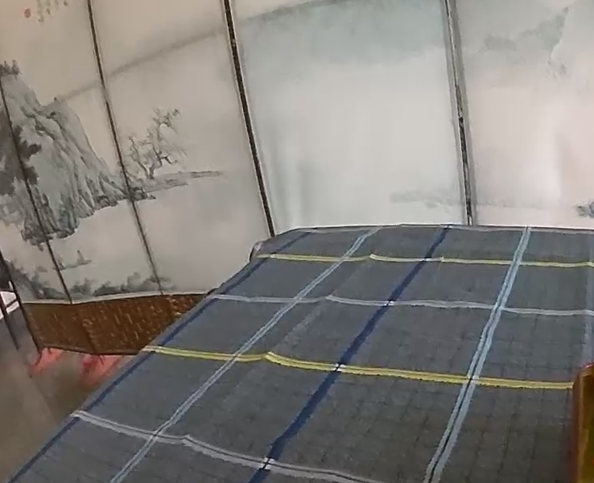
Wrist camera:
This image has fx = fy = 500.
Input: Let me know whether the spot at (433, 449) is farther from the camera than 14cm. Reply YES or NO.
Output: YES
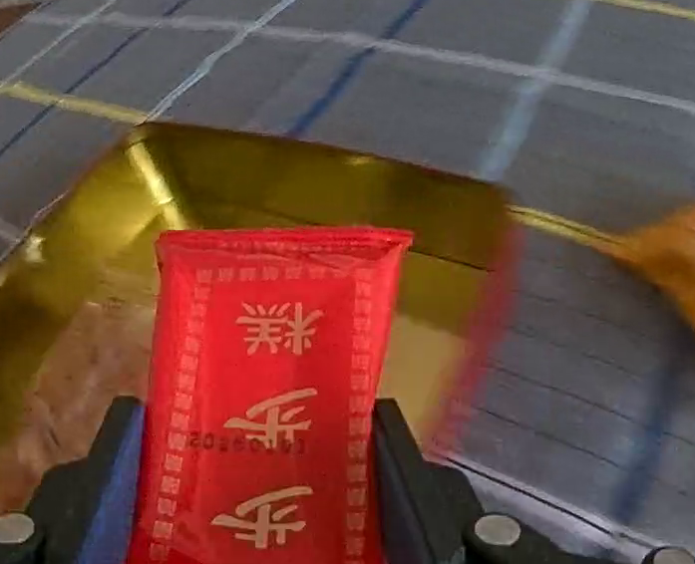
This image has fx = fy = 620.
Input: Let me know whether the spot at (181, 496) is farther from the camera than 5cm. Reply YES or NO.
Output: YES
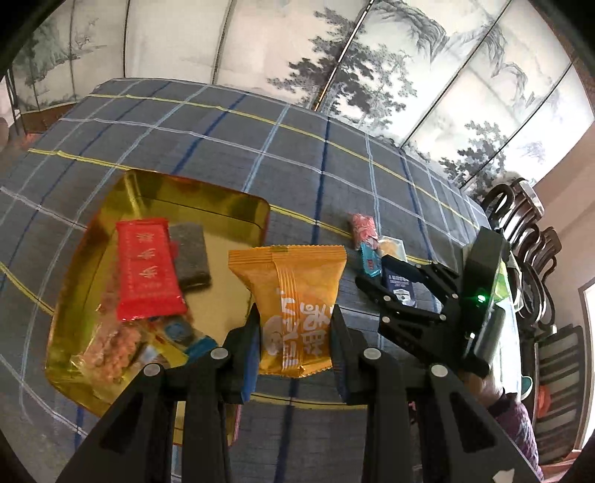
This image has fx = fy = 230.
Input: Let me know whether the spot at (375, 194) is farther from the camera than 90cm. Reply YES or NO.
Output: NO
